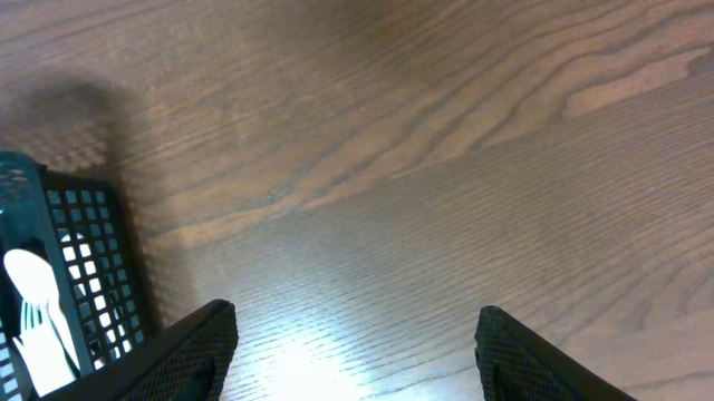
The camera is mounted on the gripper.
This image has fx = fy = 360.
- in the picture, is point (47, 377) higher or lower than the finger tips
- Point (47, 377) is lower in the picture.
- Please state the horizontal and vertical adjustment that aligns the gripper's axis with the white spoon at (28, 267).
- It's 25.9 cm to the left and 9.6 cm down.
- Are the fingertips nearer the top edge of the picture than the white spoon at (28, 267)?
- No.
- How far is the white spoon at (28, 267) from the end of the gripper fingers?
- That's about 32.0 cm.
